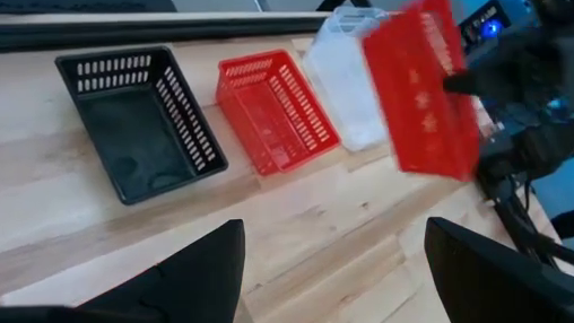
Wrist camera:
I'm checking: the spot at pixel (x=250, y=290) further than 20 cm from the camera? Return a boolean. true
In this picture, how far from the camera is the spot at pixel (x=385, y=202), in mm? Around 571 mm.
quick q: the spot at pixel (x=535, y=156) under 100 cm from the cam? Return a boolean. true
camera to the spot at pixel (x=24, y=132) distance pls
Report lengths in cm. It's 36 cm away.
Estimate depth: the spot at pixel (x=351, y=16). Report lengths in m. Its depth is about 0.62 m.
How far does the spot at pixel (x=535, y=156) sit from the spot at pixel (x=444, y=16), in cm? Roughly 46 cm in a straight line.
